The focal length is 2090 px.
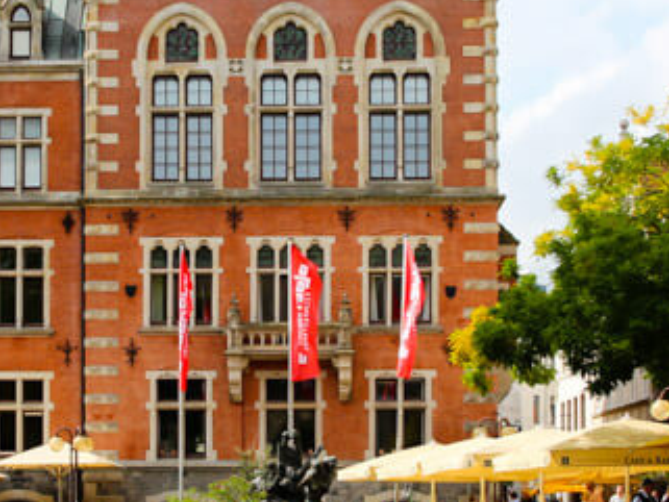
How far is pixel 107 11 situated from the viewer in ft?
180

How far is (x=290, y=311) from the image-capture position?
51.2 metres

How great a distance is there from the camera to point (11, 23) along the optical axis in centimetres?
5626

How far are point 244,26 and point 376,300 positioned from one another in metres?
7.98

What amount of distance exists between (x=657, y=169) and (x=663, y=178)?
0.58 meters

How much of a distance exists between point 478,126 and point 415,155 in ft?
5.89

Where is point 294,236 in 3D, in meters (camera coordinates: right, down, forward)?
(-1.03, -0.38, 54.16)

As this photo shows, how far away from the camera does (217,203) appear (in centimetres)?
5426

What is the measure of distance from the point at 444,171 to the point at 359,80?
3.27 meters

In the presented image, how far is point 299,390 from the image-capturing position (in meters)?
54.1

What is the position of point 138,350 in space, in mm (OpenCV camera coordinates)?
(-5086, 2592, 54447)

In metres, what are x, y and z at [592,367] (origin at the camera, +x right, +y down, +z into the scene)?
(4.65, 2.10, 37.74)

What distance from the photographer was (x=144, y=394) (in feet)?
178

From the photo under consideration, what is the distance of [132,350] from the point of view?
5448 cm

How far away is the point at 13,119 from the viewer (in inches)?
2189

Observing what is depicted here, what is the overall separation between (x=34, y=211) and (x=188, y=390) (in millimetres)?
6327

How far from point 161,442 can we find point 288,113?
916 cm

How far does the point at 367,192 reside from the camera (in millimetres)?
53915
